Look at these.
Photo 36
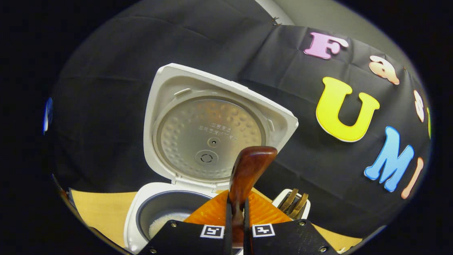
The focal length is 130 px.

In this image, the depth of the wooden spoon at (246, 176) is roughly 89 millimeters.
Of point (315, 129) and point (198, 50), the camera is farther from point (198, 50).
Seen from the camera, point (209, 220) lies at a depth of 73 millimeters.
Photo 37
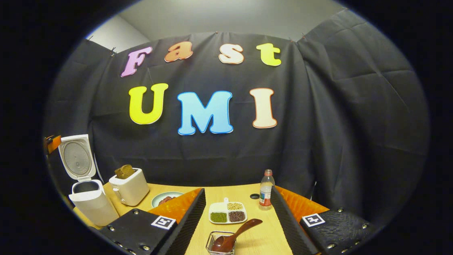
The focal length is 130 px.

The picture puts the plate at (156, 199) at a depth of 468 millimeters.
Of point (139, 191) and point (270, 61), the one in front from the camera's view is point (139, 191).
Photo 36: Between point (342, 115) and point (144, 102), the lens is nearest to point (342, 115).
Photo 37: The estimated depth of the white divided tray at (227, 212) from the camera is 409 millimeters.
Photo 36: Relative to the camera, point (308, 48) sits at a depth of 556 millimeters.
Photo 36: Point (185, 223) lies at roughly 61 millimeters from the camera.
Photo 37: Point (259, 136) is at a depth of 788 millimeters.
